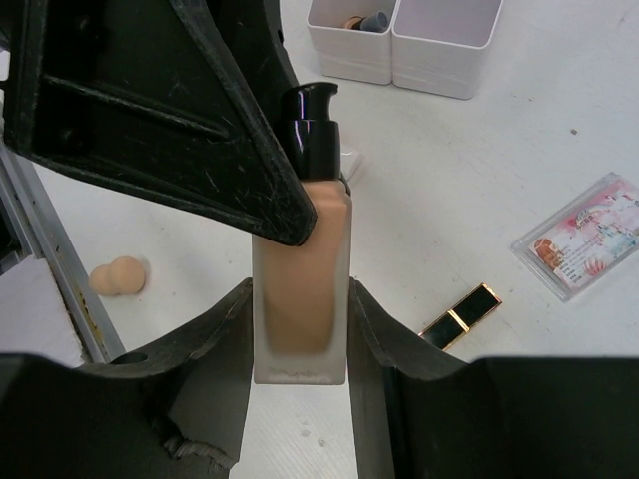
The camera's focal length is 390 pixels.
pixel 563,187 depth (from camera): 14 in
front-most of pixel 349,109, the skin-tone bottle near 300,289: The skin-tone bottle near 300,289
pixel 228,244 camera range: 16 in
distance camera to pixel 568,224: 13 in
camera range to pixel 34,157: 4 in
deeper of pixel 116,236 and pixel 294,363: Pixel 116,236
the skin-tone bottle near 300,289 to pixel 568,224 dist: 12 in
